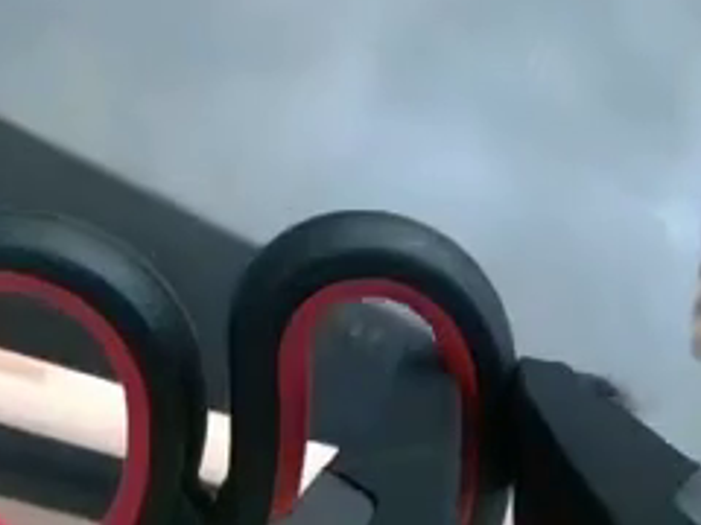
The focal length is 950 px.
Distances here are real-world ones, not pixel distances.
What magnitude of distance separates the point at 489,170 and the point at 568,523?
1.22 m

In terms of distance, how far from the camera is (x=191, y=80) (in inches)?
47.81

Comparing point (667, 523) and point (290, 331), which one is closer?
point (667, 523)

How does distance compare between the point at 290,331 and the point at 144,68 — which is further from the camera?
the point at 144,68

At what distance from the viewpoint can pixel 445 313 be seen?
0.329ft

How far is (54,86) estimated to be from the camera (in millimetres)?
1155

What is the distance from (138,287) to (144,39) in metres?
1.17

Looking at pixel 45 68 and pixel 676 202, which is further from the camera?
pixel 676 202

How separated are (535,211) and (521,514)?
3.936ft

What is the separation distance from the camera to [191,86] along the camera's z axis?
1.21 metres

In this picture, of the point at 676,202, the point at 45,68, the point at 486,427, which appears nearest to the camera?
the point at 486,427

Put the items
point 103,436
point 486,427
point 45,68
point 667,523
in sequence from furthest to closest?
point 45,68 → point 103,436 → point 486,427 → point 667,523

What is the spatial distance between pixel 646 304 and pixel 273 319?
3.960ft

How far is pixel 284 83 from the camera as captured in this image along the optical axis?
124.8 centimetres

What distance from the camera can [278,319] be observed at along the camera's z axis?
0.10 meters

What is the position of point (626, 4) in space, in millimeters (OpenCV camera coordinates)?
(433, -405, 1437)

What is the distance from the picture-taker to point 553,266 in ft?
4.05

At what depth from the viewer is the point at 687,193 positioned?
1328mm

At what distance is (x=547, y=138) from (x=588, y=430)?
1.27 metres

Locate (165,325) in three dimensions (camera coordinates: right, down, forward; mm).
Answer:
(-20, 7, 107)

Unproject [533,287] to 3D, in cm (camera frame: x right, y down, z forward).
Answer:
(23.7, 3.1, 121.2)

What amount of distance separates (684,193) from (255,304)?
4.341 feet

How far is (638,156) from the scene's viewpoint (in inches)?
52.66
